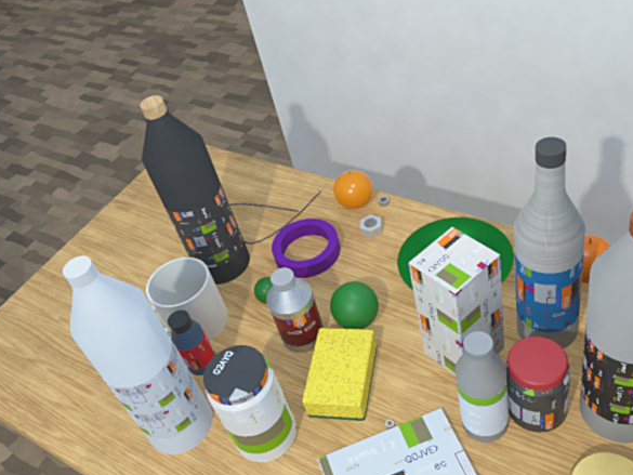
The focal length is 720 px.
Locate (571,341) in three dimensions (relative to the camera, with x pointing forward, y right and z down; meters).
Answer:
(0.905, 0.321, 0.131)

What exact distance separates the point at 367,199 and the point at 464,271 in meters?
0.367

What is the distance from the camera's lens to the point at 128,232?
49.11 inches

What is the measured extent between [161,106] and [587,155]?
0.766 metres

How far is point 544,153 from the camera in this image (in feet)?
2.361

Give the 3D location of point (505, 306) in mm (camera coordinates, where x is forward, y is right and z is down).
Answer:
(969, 255, 93)

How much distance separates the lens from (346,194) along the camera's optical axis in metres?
1.127

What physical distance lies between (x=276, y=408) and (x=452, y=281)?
249 millimetres

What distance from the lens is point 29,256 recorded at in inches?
92.89

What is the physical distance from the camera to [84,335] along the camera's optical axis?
29.80 inches

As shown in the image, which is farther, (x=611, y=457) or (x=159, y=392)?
(x=159, y=392)

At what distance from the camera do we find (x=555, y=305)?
0.843 metres

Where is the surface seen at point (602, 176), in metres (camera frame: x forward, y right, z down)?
(1.293, 0.513, -0.109)

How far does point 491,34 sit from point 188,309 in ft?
2.244

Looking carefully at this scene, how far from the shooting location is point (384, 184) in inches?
64.92

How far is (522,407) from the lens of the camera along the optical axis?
2.642 ft

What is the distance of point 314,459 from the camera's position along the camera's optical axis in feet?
2.860

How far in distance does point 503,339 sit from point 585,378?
0.144 meters

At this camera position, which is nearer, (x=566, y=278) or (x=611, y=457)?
(x=611, y=457)

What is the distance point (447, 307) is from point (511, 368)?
9.4cm
